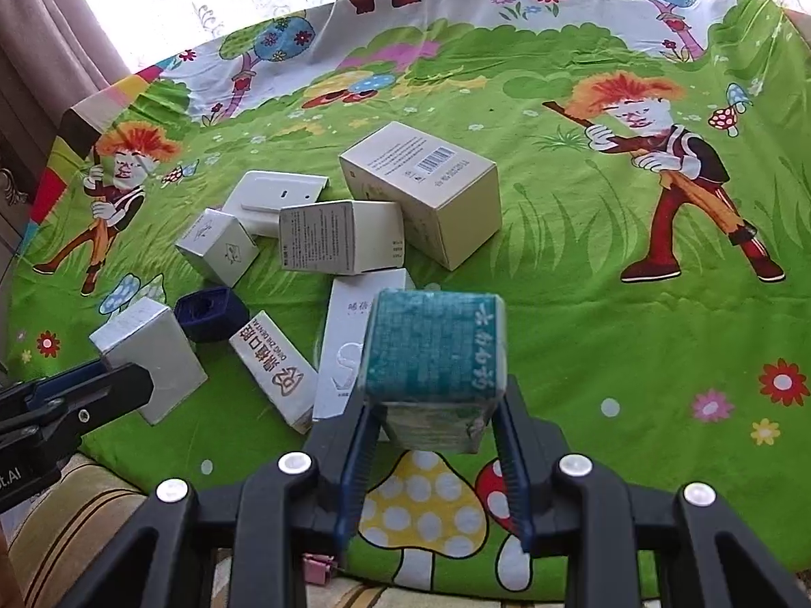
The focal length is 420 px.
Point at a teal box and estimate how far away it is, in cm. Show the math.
Position in the image: (432, 369)
Edges: (360, 366), (506, 375)
Apparent size = √((506 - 360)² + (375 - 366)²) = 146 px
True size ≈ 3.2 cm
Depth = focal length · true size / apparent size = 420 · 3.2 / 146 = 9.2 cm
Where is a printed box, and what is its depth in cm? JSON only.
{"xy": [444, 187], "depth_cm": 22.5}
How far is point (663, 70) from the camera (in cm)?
35.6
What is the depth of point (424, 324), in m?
0.093
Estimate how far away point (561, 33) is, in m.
0.420
